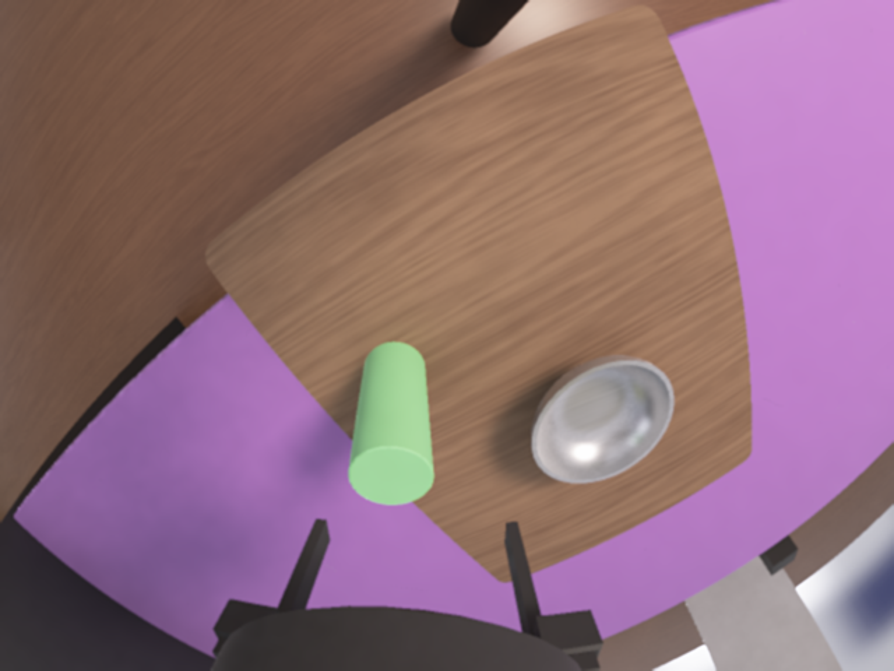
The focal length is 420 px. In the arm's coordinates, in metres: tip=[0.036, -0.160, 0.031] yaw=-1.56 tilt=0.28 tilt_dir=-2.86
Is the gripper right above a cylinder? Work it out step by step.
Cylinder: pixel (391, 428)
Spot straight below the gripper: (413, 466)
Offset right in the picture: about -0.008 m
Offset up in the picture: about 0.010 m
Picture right, in the arm's axes = (cos(yaw), sin(yaw)) = (cos(-1.56), sin(-1.56)) = (0.011, -1.000)
Picture up, in the arm's axes = (-sin(yaw), cos(yaw)) = (1.000, 0.011)
Move = offset right * picture right + offset up * picture up = -0.008 * (0.011, -1.000) + 0.010 * (1.000, 0.011) = (0.010, 0.008) m
Target = tip + move = (0.036, -0.160) + (0.010, 0.008) = (0.046, -0.152) m
Distance to move = sqrt(0.010^2 + 0.008^2) = 0.013 m
Lined up (within 0.02 m)? 0.013 < 0.02, so yes
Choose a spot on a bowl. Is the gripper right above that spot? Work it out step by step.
Bowl: pixel (601, 418)
Spot straight below the gripper: (413, 466)
Offset right in the picture: about 0.127 m
Offset up in the picture: about -0.053 m, ignoring height (the point only appears above the landing spot because of the viewpoint)
Picture right, in the arm's axes = (cos(yaw), sin(yaw)) = (cos(-1.56), sin(-1.56)) = (0.011, -1.000)
Picture up, in the arm's axes = (-sin(yaw), cos(yaw)) = (1.000, 0.011)
Move = offset right * picture right + offset up * picture up = 0.127 * (0.011, -1.000) + (-0.053) * (1.000, 0.011) = (-0.052, -0.128) m
Target = tip + move = (0.036, -0.160) + (-0.052, -0.128) = (-0.016, -0.288) m
Distance to move = sqrt((-0.052)^2 + (-0.128)^2) = 0.138 m
Lined up (within 0.02 m)? 0.138 >= 0.02, so no
